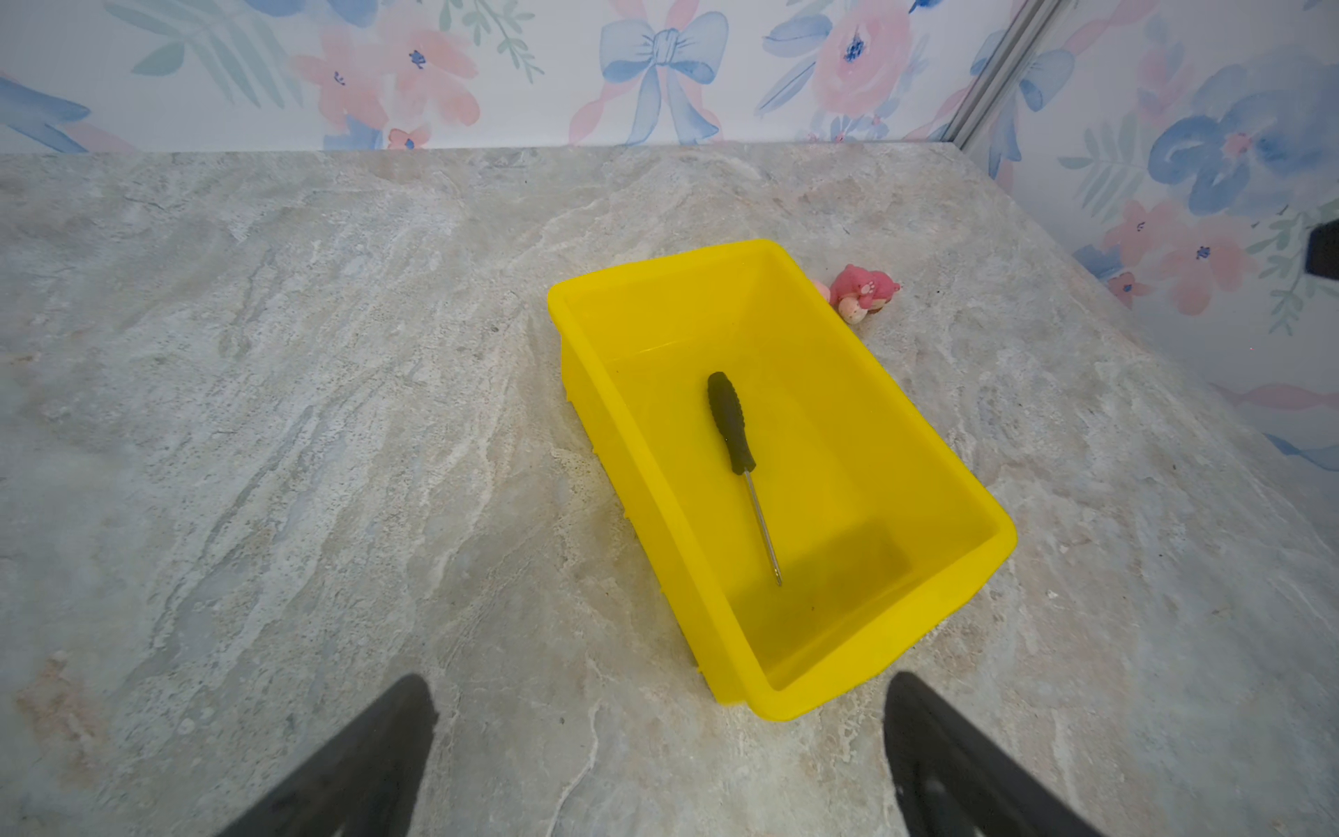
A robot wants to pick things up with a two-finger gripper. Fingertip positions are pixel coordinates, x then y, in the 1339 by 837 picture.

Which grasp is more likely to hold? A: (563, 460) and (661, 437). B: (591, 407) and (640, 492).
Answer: A

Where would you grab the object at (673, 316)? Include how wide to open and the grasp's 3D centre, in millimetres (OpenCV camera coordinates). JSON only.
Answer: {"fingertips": [[612, 550], [687, 499]], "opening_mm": 49, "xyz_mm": [-5, 48, 245]}

